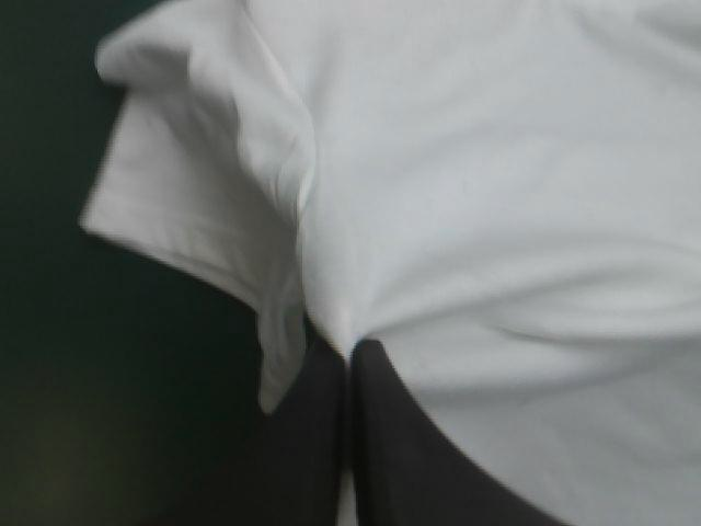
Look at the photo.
Report the point-to-point distance between the spot at x=76, y=96 and the spot at x=69, y=135.
Options: 10 mm | 5 mm | 2 mm | 21 mm

21 mm

So how far away from us is the spot at x=32, y=429 in this picture?
Options: 180 mm | 381 mm | 124 mm | 262 mm

262 mm

What depth would a depth sensor at the camera report for the spot at x=187, y=434?
Options: 266 mm | 700 mm | 431 mm | 164 mm

266 mm

How far is the spot at x=69, y=135 from where the picture was taken?
Options: 282 mm | 137 mm | 32 mm | 66 mm

282 mm

The spot at x=447, y=467 vs the spot at x=179, y=195: is the first one nearer the camera?
Options: Yes | No

Yes

Straight-line distance, the spot at x=187, y=434 to the spot at x=179, y=195?
Options: 511 mm | 245 mm | 1069 mm | 117 mm

117 mm

